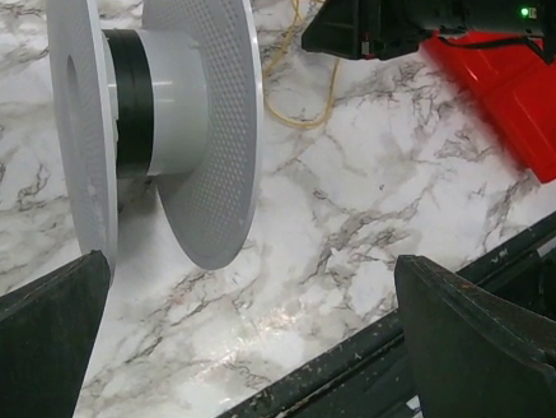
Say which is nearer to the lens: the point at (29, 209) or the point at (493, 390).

the point at (493, 390)

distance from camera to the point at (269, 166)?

42.6 cm

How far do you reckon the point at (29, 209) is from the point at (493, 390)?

32.7 cm

